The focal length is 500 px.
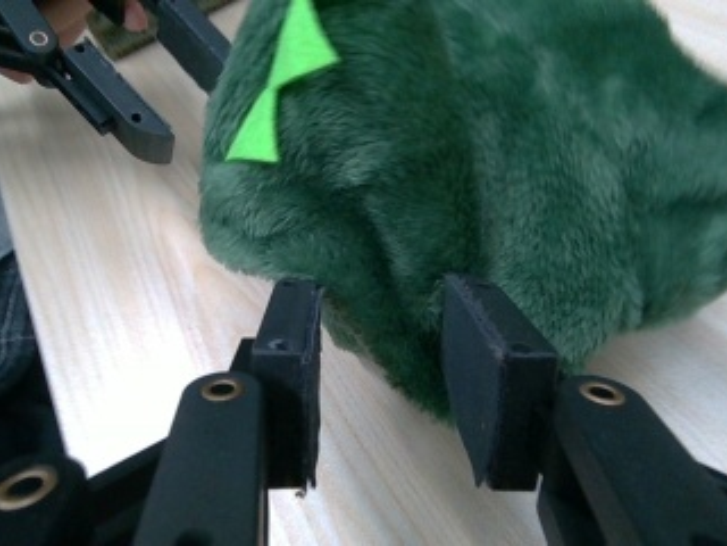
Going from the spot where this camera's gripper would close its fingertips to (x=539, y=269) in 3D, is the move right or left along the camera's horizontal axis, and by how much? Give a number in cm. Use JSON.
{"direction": "right", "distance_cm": 3.6}

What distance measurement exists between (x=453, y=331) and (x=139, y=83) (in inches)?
10.60

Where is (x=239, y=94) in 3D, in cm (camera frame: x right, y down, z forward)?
(-3.0, -4.4, 11.9)

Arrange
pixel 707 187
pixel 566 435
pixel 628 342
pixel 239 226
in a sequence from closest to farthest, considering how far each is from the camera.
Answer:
pixel 566 435, pixel 239 226, pixel 707 187, pixel 628 342

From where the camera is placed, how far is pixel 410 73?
0.382 feet

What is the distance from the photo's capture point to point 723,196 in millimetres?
127

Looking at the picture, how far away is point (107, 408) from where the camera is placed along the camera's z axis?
0.166 meters

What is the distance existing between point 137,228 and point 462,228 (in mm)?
159

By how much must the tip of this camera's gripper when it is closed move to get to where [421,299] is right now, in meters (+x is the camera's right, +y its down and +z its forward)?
(0.011, -0.001, -0.005)

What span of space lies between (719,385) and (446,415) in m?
0.077

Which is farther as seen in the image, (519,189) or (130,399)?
(130,399)

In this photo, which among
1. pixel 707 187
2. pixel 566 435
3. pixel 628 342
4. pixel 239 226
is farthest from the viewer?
pixel 628 342

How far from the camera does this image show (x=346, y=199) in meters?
0.121

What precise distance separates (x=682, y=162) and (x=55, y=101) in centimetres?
32.0

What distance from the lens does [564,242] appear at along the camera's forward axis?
0.126m

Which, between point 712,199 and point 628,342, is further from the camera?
point 628,342

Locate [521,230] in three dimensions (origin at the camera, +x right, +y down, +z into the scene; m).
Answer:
(0.037, -0.010, 0.119)

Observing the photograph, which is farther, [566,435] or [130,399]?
[130,399]

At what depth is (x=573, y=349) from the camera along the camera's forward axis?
0.107 meters

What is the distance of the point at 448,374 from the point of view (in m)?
0.097

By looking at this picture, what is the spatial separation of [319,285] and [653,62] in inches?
4.21

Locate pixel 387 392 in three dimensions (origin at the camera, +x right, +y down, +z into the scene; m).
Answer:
(0.007, 0.037, 0.154)

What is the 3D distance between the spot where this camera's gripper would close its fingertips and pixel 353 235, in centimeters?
1.7

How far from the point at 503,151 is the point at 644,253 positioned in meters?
0.044

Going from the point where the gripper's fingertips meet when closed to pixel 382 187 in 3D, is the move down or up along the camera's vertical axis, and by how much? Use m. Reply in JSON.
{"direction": "up", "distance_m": 0.027}

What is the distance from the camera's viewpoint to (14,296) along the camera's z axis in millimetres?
295

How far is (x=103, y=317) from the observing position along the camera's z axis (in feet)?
0.620
